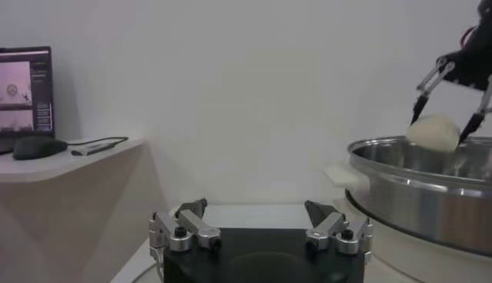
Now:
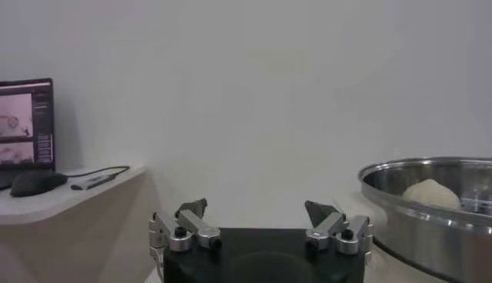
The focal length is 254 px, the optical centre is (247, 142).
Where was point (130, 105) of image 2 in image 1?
[129, 77]
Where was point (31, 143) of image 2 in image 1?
[30, 111]
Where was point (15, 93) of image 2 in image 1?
[13, 60]
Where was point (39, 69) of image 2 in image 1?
[37, 37]
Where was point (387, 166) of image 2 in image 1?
[375, 142]
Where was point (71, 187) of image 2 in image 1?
[72, 152]
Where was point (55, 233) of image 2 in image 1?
[55, 200]
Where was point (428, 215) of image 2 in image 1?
[409, 180]
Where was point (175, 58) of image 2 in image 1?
[175, 30]
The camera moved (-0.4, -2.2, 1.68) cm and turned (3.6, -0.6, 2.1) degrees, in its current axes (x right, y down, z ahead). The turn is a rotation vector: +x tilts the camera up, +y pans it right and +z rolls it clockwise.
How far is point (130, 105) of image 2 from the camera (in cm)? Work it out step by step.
In image 1: (129, 77)
Lens distortion: small
With the camera's turn undone = (129, 77) rotated by (-3.6, 0.6, -2.1) degrees = (132, 98)
Shift in y = 98 - 105 = -7 px, too small to triangulate
Depth ≈ 69.9 cm
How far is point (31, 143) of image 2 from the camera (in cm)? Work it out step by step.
In image 1: (30, 111)
Lens distortion: small
With the camera's turn undone = (30, 111) rotated by (-3.6, 0.6, -2.1) degrees = (35, 135)
Shift in y = 135 - 143 = -8 px, too small to triangulate
Depth ≈ 67.0 cm
